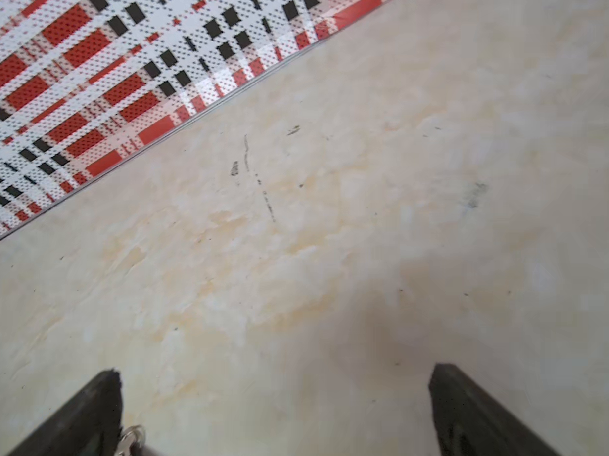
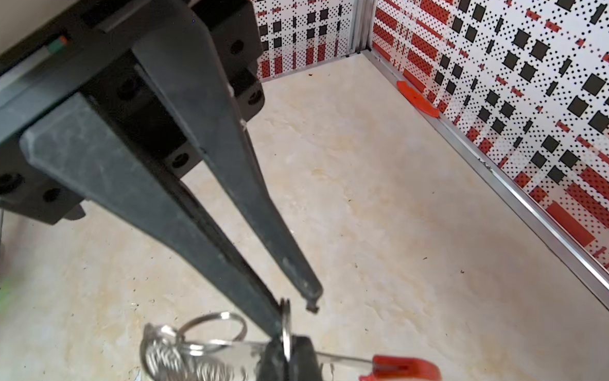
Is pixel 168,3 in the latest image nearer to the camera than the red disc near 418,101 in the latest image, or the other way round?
pixel 168,3 in the latest image

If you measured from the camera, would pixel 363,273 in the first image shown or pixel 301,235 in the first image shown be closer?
pixel 363,273 in the first image shown

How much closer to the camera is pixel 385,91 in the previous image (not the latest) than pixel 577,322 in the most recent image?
119 millimeters

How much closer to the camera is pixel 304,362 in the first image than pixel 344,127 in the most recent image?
411 millimeters

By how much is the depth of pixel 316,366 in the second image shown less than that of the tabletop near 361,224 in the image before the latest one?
174 millimeters

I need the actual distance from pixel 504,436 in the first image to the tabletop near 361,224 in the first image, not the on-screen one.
~187 millimeters

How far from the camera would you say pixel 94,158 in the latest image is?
~85 millimeters

